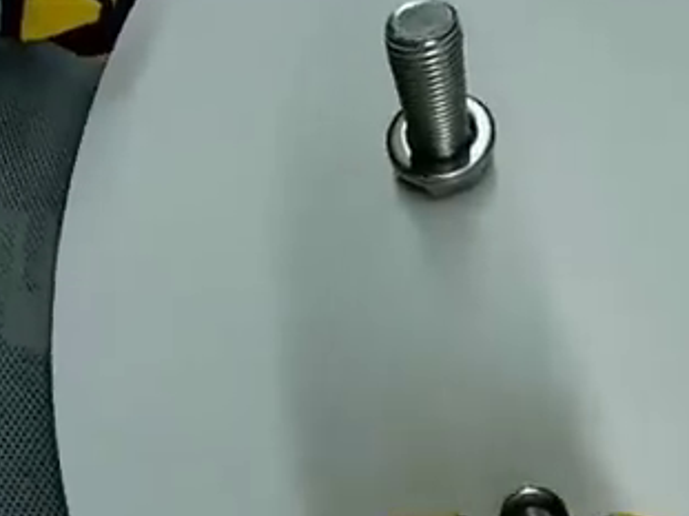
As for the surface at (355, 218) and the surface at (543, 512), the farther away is the surface at (355, 218).
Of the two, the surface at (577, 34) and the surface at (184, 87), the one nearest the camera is the surface at (577, 34).
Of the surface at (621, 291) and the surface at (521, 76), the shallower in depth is the surface at (621, 291).
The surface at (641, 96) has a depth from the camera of 148 millimeters.
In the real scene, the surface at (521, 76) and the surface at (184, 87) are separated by 167 millimeters, point to point.
